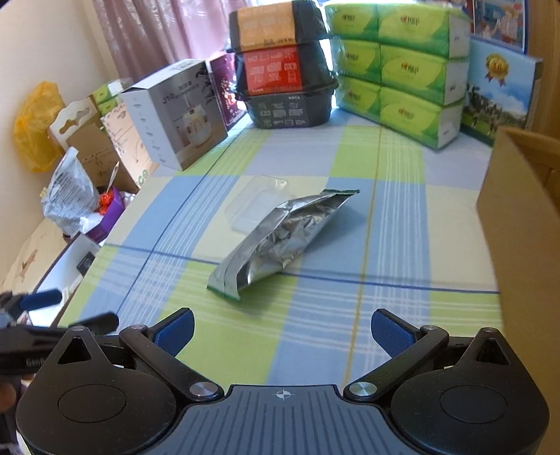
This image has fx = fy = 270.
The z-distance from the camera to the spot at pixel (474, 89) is 35.5 cm.
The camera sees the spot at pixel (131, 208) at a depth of 45.3 cm.
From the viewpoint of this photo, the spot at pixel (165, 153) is 48.9 cm away.
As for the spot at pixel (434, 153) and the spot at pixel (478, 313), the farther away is the spot at pixel (434, 153).
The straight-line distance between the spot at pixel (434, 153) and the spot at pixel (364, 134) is 13.7 cm.
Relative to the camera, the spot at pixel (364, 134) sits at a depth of 47.5 cm.
